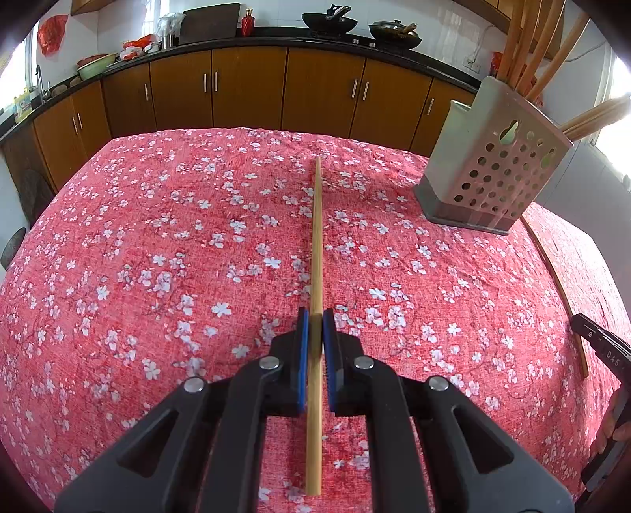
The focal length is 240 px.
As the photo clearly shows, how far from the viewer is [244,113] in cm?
106.8

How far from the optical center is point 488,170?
6.12 inches

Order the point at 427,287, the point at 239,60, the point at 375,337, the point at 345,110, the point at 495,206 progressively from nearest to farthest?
the point at 375,337 → the point at 427,287 → the point at 495,206 → the point at 239,60 → the point at 345,110

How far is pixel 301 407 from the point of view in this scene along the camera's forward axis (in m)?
0.065

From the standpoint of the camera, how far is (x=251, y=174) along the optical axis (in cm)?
20.9

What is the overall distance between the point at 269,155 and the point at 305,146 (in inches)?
1.93

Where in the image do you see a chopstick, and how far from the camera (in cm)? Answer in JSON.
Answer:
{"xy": [315, 244], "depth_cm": 16.1}

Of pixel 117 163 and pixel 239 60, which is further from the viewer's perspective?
pixel 239 60

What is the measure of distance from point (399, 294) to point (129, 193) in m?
0.246

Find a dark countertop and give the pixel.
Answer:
(355, 48)

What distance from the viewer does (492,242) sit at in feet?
0.674

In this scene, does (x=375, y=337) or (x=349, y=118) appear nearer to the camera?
(x=375, y=337)

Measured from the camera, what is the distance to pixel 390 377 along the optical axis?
6.9 cm

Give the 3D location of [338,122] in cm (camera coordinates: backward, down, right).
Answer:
(-114.3, -72.0, 12.5)

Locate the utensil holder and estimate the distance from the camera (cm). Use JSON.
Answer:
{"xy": [497, 173], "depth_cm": 15.7}

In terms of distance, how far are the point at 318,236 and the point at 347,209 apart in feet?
0.149

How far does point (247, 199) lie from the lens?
186mm

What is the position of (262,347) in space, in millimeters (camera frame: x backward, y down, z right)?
(-116, 46, -27)

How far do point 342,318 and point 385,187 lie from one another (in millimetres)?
149

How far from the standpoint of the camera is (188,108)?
990 mm
